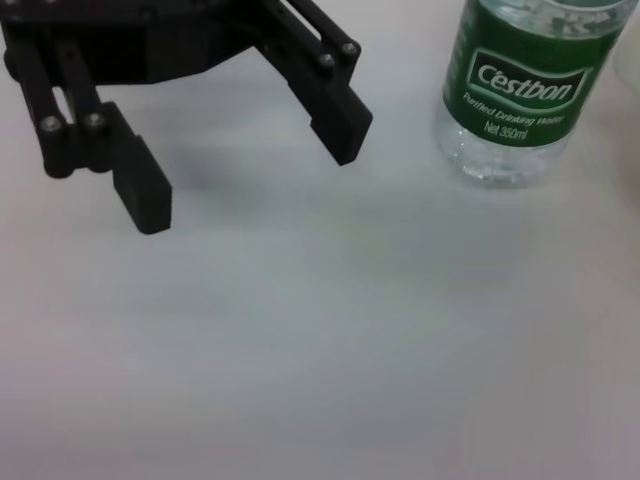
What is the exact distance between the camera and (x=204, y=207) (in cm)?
27.1

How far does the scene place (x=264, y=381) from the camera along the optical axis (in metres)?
0.223

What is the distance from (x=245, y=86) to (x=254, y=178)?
66 mm

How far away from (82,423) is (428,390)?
0.123 m

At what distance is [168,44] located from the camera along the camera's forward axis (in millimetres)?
193

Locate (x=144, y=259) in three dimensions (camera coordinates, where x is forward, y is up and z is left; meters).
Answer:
(0.252, -0.008, 0.076)

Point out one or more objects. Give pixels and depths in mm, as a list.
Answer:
- bottle (515,84): 227 mm

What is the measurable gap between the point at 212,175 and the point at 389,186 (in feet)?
0.271

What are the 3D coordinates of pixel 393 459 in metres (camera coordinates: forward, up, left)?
(0.208, -0.075, -0.023)

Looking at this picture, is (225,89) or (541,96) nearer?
(541,96)

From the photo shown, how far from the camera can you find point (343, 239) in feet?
0.864

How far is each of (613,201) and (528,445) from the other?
5.09 inches

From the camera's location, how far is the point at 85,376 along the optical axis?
0.221 meters

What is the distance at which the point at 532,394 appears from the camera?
225 mm

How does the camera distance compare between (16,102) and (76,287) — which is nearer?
(76,287)

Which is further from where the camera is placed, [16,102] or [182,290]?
[16,102]

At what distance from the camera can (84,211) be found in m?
0.265

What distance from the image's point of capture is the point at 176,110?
30.7cm
